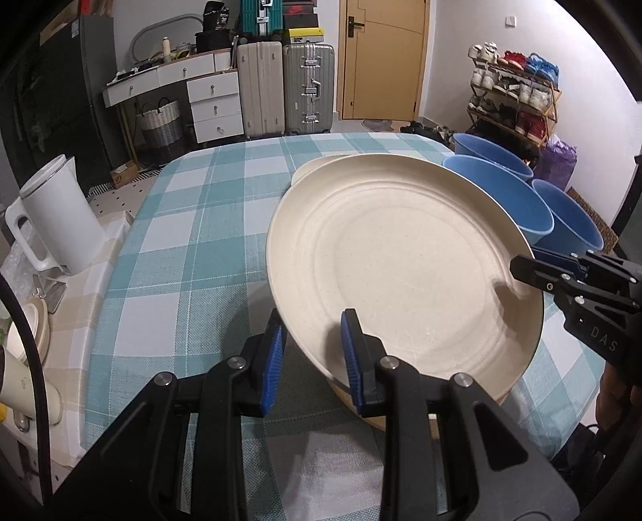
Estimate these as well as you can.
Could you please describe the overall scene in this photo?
The photo shows a room with a table covered by a checked cloth, on which there are cream plates and blue bowl-like containers. In the background there are suitcases, a white desk with drawers, a wooden door and a rack of shoes. Black gripper parts reach in from the bottom and right edges.
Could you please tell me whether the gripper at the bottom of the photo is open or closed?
The gripper at the bottom is open.
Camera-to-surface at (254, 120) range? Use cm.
174.6 centimetres
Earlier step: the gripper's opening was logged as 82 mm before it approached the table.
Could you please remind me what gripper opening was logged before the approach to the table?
The logged gripper opening was 82 mm.
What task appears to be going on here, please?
Handling or stacking dishes.
